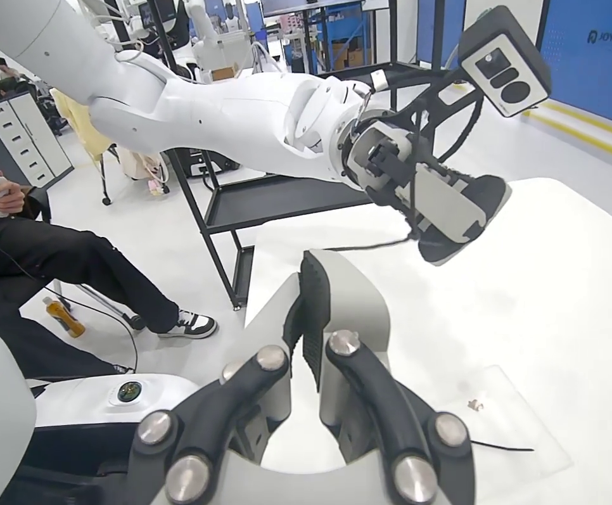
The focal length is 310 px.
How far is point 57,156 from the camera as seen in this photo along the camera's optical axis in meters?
2.029

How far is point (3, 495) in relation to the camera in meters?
0.442

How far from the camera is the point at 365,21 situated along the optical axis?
6.678 feet

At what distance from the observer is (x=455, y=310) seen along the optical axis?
36.8cm

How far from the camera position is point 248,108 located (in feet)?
1.118

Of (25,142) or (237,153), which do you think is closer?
(237,153)

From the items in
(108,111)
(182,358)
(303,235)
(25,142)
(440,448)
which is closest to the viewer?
(440,448)

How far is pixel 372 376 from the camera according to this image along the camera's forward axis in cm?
7.2

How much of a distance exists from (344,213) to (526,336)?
1.042 ft

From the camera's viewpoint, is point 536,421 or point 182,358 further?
point 182,358

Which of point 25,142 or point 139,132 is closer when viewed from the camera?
point 139,132

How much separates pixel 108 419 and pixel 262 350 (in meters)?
0.583

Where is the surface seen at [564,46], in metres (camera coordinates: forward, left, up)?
(1.418, -1.299, 1.039)

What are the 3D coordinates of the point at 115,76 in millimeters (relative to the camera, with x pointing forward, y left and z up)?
(363, 228, 209)

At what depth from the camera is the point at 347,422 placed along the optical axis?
3.17 inches

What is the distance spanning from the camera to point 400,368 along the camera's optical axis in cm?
33.0

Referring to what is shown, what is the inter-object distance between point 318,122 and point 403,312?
0.241 metres

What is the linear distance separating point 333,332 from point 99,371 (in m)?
0.817

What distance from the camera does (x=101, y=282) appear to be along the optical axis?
30.42 inches

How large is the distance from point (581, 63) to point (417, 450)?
2091mm

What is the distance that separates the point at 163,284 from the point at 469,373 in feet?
3.582

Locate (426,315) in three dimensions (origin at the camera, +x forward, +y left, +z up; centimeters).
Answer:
(37.1, -14.3, -7.6)

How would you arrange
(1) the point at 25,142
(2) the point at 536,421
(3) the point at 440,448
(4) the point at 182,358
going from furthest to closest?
(1) the point at 25,142 → (4) the point at 182,358 → (2) the point at 536,421 → (3) the point at 440,448
